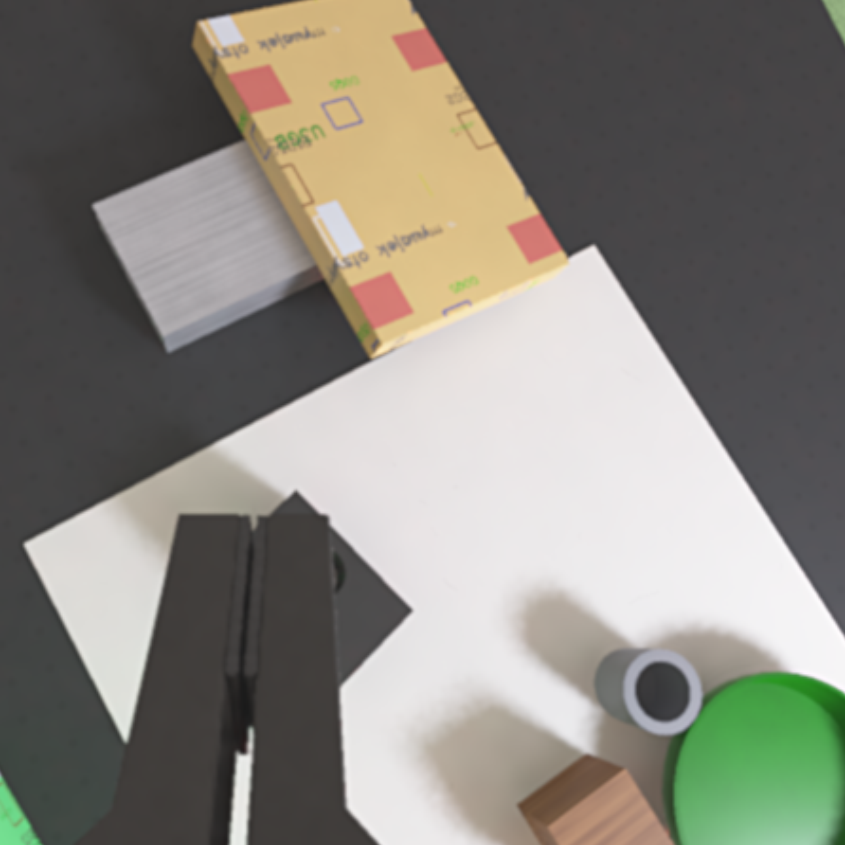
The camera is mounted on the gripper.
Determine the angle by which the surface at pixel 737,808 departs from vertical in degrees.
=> 90°
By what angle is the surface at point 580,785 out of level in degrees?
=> 90°
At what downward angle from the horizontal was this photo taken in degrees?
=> 72°
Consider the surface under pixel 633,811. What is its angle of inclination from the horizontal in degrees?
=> 0°
